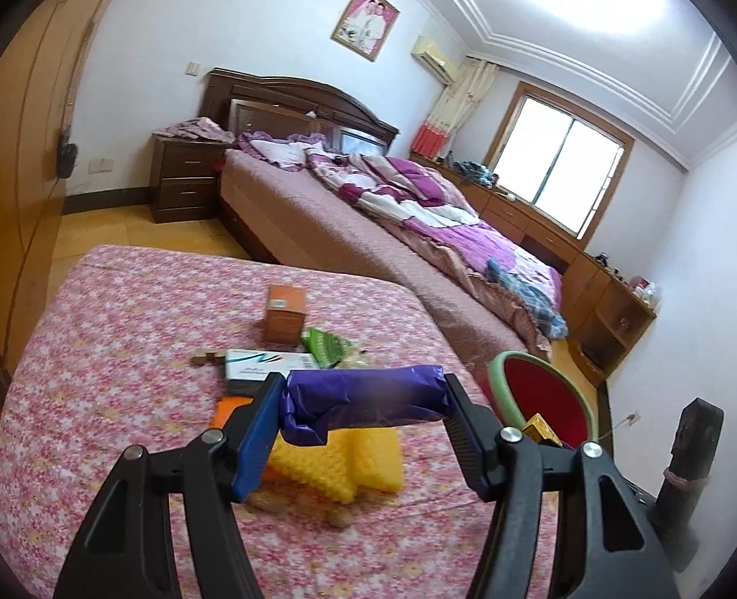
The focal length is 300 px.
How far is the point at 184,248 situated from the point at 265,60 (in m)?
1.46

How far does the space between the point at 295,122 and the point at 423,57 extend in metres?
1.70

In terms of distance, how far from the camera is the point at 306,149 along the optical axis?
1876 millimetres

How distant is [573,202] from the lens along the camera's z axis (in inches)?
107.43

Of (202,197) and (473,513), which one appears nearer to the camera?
(473,513)

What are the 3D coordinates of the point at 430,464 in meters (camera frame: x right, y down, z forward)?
(0.062, 0.164, 0.257)

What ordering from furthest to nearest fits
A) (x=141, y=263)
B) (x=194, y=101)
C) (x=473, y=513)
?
(x=194, y=101) → (x=141, y=263) → (x=473, y=513)

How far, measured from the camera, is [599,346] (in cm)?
204.2

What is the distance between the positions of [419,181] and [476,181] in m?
1.64

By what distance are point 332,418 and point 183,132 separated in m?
1.87

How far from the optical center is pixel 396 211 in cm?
120.2

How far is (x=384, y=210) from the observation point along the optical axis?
123.4cm

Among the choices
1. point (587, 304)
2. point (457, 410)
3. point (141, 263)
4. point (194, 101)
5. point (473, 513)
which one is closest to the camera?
point (457, 410)

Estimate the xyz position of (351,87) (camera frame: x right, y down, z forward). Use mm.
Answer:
(-151, -1922, 2159)

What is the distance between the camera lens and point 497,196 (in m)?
2.88

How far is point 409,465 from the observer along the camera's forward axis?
249 millimetres

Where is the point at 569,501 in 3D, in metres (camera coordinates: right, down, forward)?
(0.053, 0.053, 0.050)

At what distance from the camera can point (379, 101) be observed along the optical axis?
2484 millimetres

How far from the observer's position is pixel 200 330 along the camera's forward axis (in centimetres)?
28.4

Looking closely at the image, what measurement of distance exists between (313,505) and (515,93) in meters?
4.20

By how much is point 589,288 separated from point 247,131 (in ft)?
10.45

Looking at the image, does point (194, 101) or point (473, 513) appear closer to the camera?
point (473, 513)

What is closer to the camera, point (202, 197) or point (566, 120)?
point (202, 197)
